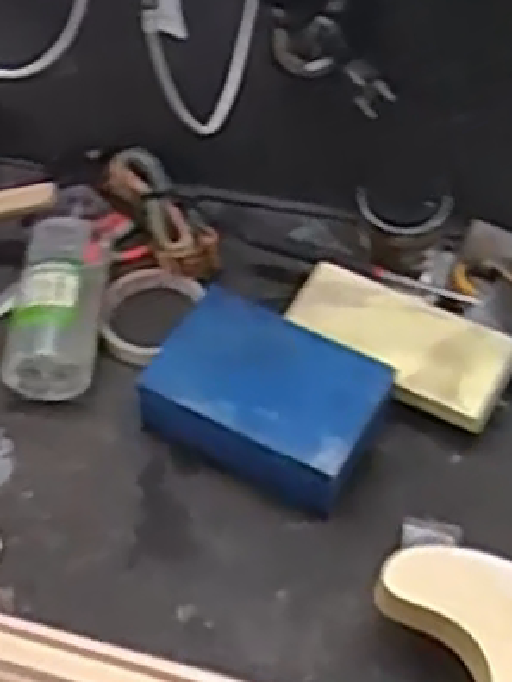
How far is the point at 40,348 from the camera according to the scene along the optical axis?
847 millimetres

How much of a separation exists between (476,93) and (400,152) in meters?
0.088

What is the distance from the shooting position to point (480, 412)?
0.826 meters

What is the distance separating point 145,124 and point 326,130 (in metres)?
0.149

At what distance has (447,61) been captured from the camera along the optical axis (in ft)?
2.737

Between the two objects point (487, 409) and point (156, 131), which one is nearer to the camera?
point (487, 409)

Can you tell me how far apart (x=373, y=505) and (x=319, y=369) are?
106 mm

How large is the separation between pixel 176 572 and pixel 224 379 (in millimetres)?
138

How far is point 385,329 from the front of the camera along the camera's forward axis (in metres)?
0.876

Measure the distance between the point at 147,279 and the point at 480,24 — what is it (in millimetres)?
338

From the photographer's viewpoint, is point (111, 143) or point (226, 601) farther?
point (111, 143)

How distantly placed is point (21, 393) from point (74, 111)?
23.7 centimetres

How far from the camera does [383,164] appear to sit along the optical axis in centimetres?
93.3

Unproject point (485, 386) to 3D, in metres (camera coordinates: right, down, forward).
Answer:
(0.168, 0.033, 0.825)

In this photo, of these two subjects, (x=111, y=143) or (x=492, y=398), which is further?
(x=111, y=143)

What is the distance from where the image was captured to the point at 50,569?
813 millimetres

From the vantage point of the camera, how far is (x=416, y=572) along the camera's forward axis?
2.369ft

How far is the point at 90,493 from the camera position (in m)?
0.841

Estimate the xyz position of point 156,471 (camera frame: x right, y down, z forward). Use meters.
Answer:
(-0.072, 0.094, 0.847)

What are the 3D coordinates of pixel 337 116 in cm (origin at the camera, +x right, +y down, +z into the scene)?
(6.4, -17.9, 89.3)

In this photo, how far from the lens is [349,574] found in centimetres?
79.8
